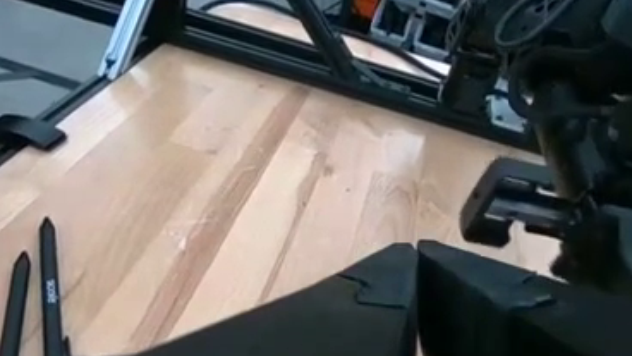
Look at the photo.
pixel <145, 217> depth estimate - 428 millimetres
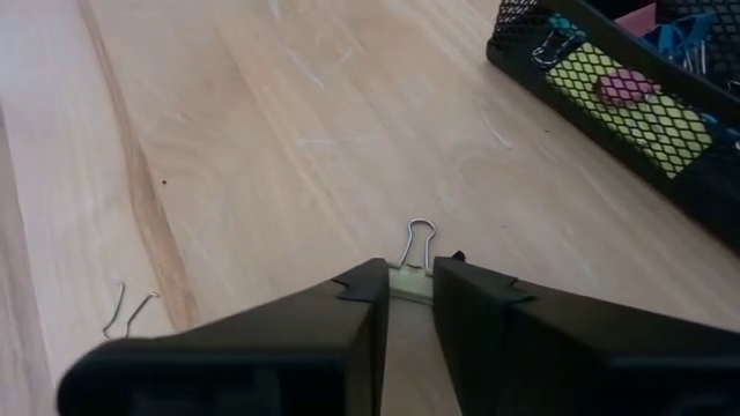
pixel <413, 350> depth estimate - 98 millimetres
